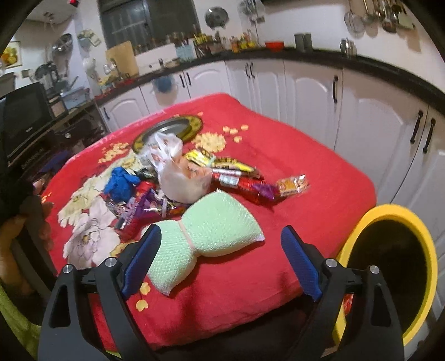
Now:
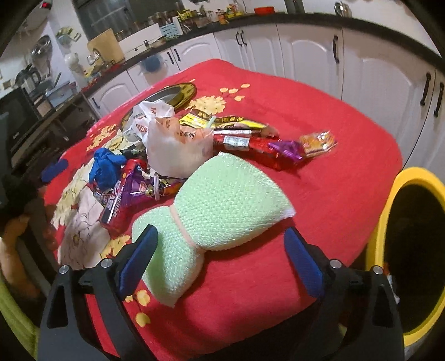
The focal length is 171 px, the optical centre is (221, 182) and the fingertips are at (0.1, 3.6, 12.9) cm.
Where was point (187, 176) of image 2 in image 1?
[189, 202]
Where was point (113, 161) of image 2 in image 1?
[129, 180]
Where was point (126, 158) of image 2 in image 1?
[140, 179]
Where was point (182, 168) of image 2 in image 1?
[186, 196]
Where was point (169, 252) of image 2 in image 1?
[175, 251]
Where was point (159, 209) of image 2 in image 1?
[169, 222]
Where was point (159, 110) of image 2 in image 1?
[170, 142]
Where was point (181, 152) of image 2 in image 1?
[186, 185]
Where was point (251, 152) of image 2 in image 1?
[239, 189]
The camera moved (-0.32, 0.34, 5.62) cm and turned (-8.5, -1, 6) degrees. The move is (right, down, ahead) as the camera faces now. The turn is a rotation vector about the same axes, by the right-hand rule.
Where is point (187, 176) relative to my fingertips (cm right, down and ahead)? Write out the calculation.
Match in image 1: (189, 202)
Lens distortion: small
With the camera's turn undone = (189, 202) rotated by (8.5, 1, -6) degrees = (193, 180)
Shift in x = 193 - 187 = 6 px, too small to triangulate
Depth: about 16.6 cm
Right of the camera = (x - centre x) * depth / focal length = (187 - 221) * 16.6 / 171 = -3.3 cm
Down from the camera = (y - centre y) * depth / focal length = (176 - 182) * 16.6 / 171 = -0.6 cm
Offset = (right, down, depth) - fingertips = (-3.3, -0.6, 16.6) - (0.1, 3.6, 12.9) = (-3.4, -4.2, 3.7) cm
Is that point where the fingertips would close? no
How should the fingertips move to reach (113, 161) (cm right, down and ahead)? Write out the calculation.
Match in image 1: (129, 180)
Lens distortion: too large to triangulate
Depth: about 19.3 cm
Right of the camera: about -14.3 cm
Down from the camera: about -2.8 cm
Offset = (right, down, depth) - fingertips = (-14.3, -2.8, 19.3) - (0.1, 3.6, 12.9) = (-14.4, -6.4, 6.4) cm
Is that point where the fingertips would close? no
